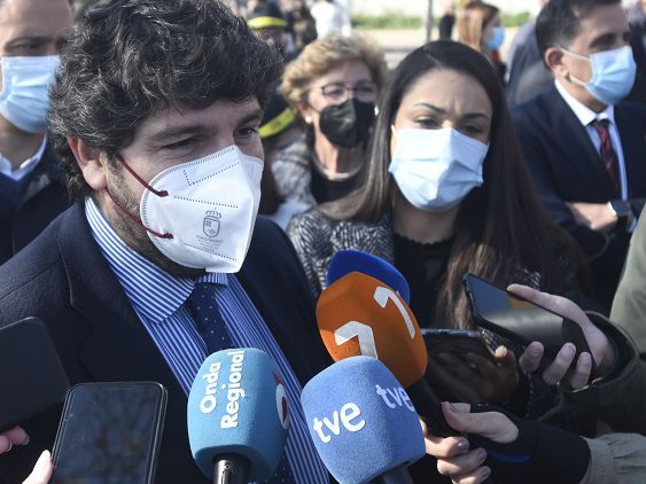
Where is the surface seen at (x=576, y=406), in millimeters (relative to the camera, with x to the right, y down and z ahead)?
(567, 368, 2276)

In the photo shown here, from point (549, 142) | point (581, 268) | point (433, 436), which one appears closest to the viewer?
point (433, 436)

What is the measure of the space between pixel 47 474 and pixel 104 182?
2.50 ft

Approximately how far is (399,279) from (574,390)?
1.43 ft

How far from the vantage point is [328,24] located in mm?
15918

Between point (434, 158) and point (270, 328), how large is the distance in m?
1.03

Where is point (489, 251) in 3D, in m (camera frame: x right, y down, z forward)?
(0.47, 0.03, 2.89)

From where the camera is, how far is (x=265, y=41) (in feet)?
7.00

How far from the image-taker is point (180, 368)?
1.92m

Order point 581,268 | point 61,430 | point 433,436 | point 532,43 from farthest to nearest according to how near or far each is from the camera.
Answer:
point 532,43 → point 581,268 → point 433,436 → point 61,430

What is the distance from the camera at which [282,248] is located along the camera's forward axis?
2344mm

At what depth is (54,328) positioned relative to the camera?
5.95 feet

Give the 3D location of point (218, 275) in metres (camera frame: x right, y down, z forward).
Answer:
(-0.21, 0.07, 2.09)

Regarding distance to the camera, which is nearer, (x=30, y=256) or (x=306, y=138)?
(x=30, y=256)

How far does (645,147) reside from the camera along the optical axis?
4.12 m

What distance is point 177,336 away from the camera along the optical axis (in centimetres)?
195

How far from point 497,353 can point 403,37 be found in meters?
34.1

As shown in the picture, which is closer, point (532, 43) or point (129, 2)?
point (129, 2)

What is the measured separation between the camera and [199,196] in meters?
1.96

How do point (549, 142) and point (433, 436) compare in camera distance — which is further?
point (549, 142)

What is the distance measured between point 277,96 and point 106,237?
9.05 ft

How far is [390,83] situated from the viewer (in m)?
3.20

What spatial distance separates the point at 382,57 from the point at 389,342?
283 cm
